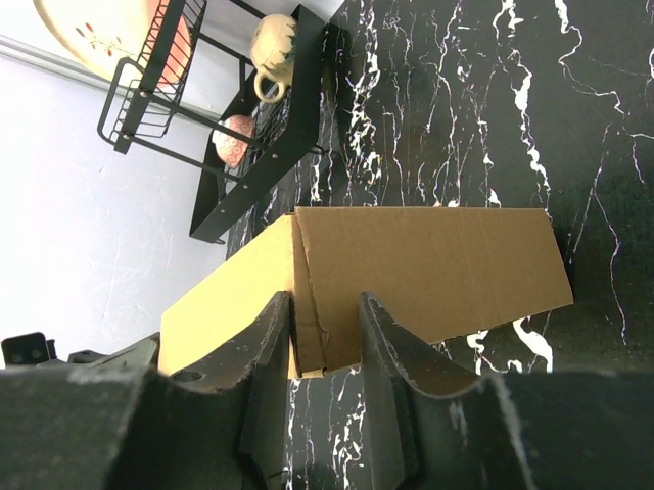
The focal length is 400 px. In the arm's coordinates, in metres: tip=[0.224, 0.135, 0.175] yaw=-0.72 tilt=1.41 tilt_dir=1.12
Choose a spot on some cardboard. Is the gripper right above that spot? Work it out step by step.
Cardboard: pixel (455, 271)
Where the gripper would land: (330, 302)
Gap right in the image ≈ 0.006 m
Gap up in the image ≈ 0.022 m
Image right, in the arm's axes = (cos(yaw), sin(yaw)) = (cos(-0.72), sin(-0.72)) = (0.752, -0.659)
Image up, in the arm's axes = (-sin(yaw), cos(yaw)) = (0.659, 0.752)
Move = gap right × image right + gap up × image up = 0.006 × (0.752, -0.659) + 0.022 × (0.659, 0.752) = (0.019, 0.013) m
Goal = tip + move = (0.224, 0.135) + (0.019, 0.013) = (0.243, 0.148) m
Distance to move = √(0.019² + 0.013²) = 0.023 m
Lined up (within 0.02 m)? 0.023 ≥ 0.02, so no
